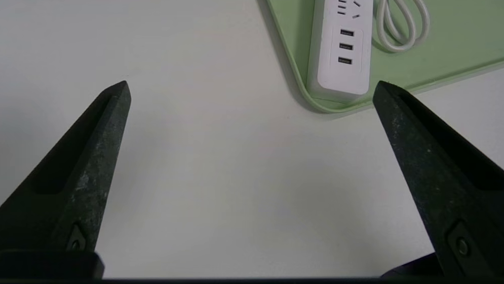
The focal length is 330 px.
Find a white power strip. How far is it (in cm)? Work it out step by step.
Pixel: (341, 32)
Opposite edges: (314, 8), (372, 11)
Span in the image = sqrt((372 - 314)**2 + (11 - 8)**2) = 58 px
Actual span ~ 5.3 cm
Distance from the camera = focal length * actual span / span in the image = 330 * 5.3 / 58 = 30.2 cm
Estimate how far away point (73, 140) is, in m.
0.09
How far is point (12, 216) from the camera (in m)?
0.07
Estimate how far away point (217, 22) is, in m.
0.33
